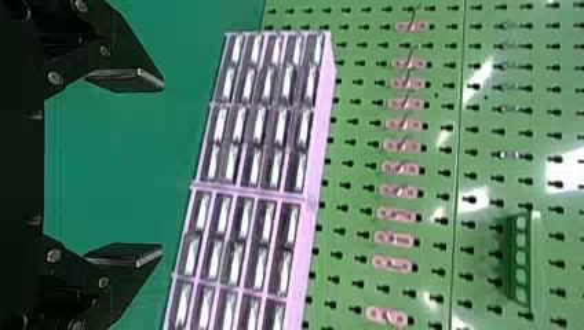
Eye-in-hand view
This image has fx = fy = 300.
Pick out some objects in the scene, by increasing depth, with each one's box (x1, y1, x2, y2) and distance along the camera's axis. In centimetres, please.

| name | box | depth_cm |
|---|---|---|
| shiny metal piece | [277, 252, 292, 296] | 49.2 |
| shiny metal piece | [253, 248, 269, 292] | 49.6 |
| shiny metal piece | [229, 243, 244, 286] | 50.5 |
| shiny metal piece | [197, 287, 215, 330] | 50.6 |
| shiny metal piece | [208, 239, 223, 280] | 51.4 |
| shiny metal piece | [295, 154, 307, 192] | 52.2 |
| shiny metal piece | [238, 199, 253, 239] | 52.7 |
| shiny metal piece | [218, 197, 231, 234] | 53.0 |
| shiny metal piece | [269, 150, 284, 190] | 53.0 |
| shiny metal piece | [196, 194, 211, 231] | 53.8 |
| shiny metal piece | [225, 144, 240, 182] | 55.0 |
| shiny metal piece | [208, 144, 220, 180] | 56.1 |
| shiny metal piece | [213, 107, 229, 143] | 57.9 |
| shiny metal piece | [372, 256, 415, 274] | 59.4 |
| shiny metal piece | [375, 231, 417, 248] | 60.5 |
| shiny metal piece | [376, 206, 417, 223] | 61.5 |
| shiny metal piece | [379, 184, 420, 199] | 63.2 |

